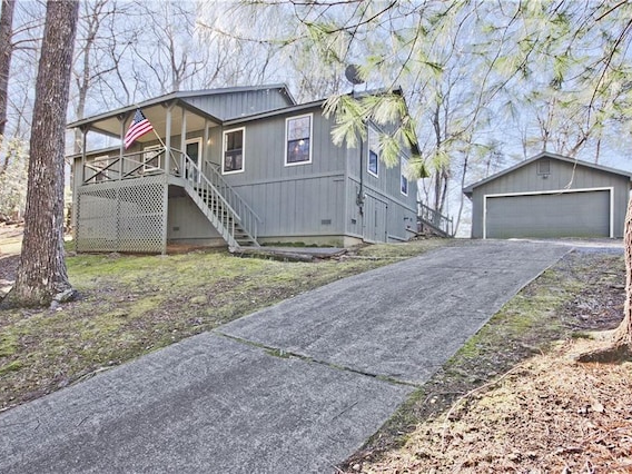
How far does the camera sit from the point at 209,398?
2.65 m

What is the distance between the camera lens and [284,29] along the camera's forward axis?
11.6 feet

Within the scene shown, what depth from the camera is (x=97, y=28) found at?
1511 centimetres

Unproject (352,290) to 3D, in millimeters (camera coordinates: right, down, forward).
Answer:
(480, 713, 5197)

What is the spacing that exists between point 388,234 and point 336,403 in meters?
10.7

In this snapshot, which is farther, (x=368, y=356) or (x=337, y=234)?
(x=337, y=234)

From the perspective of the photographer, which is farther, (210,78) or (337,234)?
(210,78)

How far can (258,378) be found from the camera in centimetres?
289

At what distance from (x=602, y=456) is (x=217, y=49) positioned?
184 inches

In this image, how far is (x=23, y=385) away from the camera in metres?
3.19

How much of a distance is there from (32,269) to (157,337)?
2697 mm

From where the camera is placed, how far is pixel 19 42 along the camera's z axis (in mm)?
10364

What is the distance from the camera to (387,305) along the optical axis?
4.39m

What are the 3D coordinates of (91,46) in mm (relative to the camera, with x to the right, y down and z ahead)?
(-9037, -7697, 16041)

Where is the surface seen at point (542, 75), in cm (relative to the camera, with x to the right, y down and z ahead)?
(225, -160, 388)

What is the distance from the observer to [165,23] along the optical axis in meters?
15.3

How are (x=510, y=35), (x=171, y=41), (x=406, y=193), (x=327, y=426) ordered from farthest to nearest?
(x=171, y=41) > (x=406, y=193) > (x=510, y=35) > (x=327, y=426)

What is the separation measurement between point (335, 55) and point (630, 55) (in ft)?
9.45

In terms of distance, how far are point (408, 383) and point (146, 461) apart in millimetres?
1607

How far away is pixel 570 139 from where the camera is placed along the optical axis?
5.94 m

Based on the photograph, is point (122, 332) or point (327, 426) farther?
point (122, 332)

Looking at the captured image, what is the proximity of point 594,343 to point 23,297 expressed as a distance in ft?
20.8

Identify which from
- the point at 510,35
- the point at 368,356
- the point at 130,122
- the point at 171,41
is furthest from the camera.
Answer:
the point at 171,41
